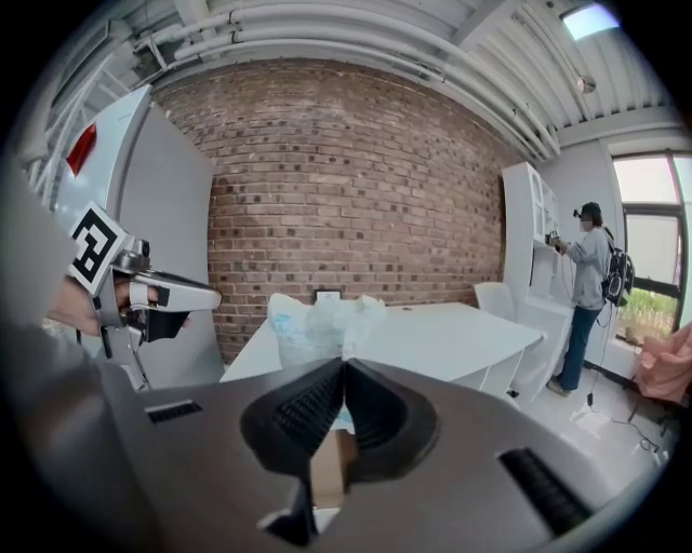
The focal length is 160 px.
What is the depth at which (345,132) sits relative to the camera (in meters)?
0.77

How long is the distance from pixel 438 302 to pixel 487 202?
96.6 cm

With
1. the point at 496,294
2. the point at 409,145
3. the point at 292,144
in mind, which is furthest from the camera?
the point at 496,294

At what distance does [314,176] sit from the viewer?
30.74 inches

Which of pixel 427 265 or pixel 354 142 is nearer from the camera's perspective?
pixel 354 142

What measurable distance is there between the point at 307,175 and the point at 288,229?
0.31 m

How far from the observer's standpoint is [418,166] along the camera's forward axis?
88.5 centimetres

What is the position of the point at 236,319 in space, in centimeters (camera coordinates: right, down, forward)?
(-62.1, 22.3, 81.1)

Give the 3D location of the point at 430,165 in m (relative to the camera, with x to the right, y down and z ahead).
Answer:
(0.565, -0.766, 0.901)

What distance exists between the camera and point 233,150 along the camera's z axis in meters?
0.66

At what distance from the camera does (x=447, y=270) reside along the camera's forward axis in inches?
40.94

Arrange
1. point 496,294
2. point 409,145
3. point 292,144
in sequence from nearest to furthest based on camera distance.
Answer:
point 292,144 → point 409,145 → point 496,294

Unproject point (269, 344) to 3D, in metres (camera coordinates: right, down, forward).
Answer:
(-0.265, 0.223, 0.516)

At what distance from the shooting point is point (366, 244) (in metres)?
0.89

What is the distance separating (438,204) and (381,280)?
64.7cm

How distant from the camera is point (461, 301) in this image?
1.12 m

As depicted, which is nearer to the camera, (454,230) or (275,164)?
(275,164)

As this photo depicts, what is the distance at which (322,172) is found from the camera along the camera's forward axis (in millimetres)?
785

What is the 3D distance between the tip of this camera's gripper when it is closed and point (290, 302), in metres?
0.06

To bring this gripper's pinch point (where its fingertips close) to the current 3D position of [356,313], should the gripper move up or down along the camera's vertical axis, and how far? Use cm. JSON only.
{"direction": "up", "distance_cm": 2.8}

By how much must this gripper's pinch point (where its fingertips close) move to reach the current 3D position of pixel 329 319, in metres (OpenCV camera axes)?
(-0.006, -0.024, 0.010)

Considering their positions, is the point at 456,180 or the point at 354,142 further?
the point at 456,180

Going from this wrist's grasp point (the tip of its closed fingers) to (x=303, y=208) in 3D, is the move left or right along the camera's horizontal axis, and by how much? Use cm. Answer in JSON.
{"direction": "left", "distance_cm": 21.8}

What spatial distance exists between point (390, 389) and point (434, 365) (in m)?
0.47

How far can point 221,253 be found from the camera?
0.74 meters

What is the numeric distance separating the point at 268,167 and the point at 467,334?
1257 mm

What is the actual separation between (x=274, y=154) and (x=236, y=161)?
21.6 cm
